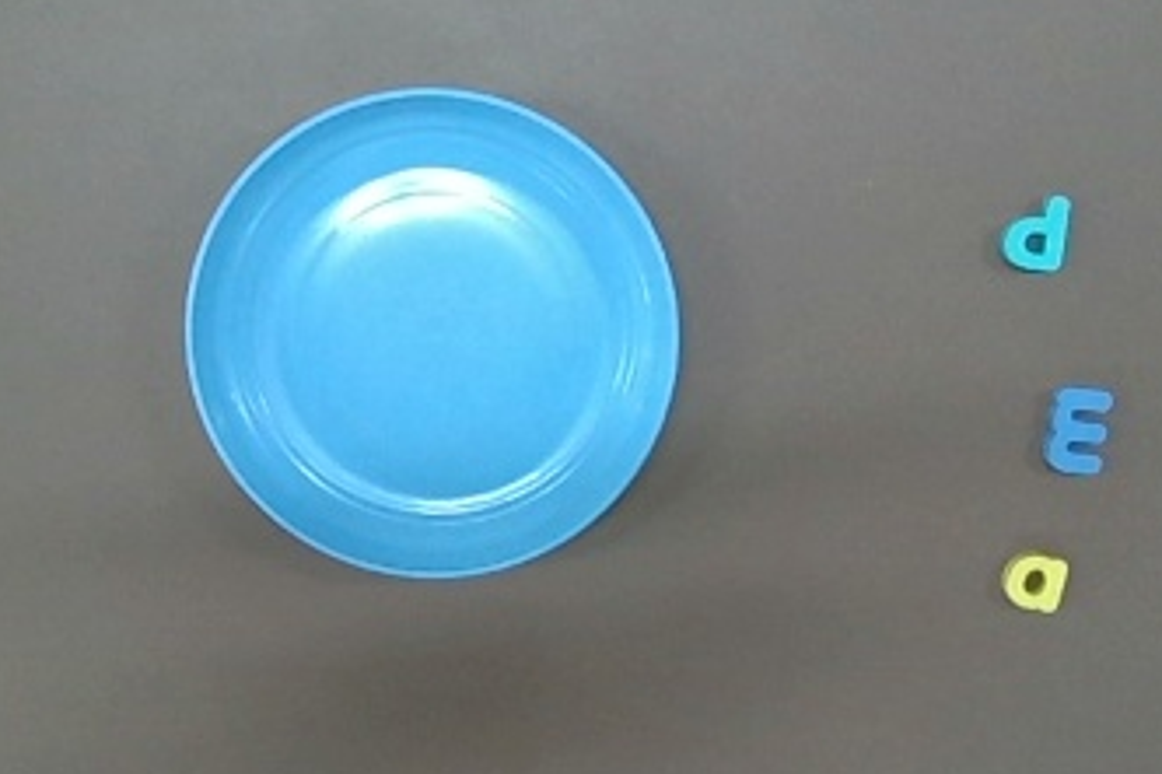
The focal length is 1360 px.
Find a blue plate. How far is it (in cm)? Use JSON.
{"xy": [435, 306], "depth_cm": 56.3}
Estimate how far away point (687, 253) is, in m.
0.566
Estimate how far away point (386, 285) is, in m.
0.561
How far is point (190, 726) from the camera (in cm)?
59.3
